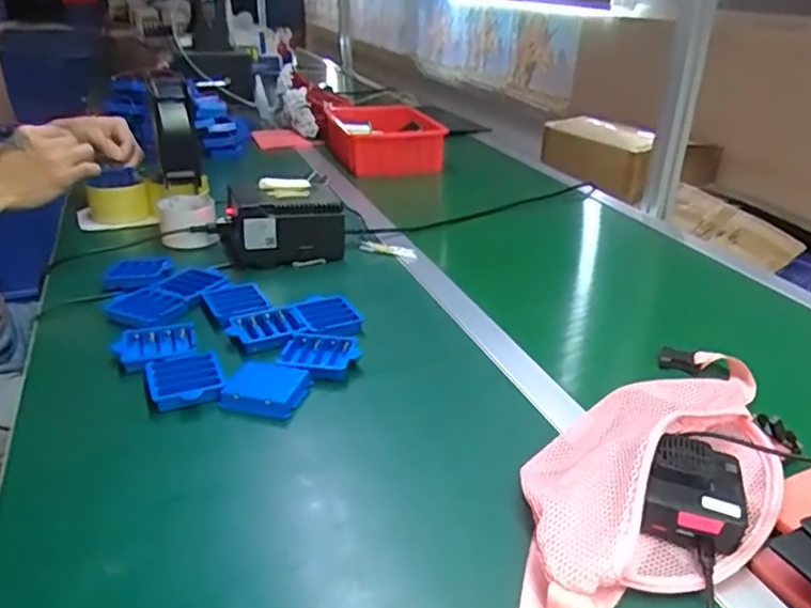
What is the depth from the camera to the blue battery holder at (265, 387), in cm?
59.9
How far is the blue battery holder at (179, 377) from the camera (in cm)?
60.3
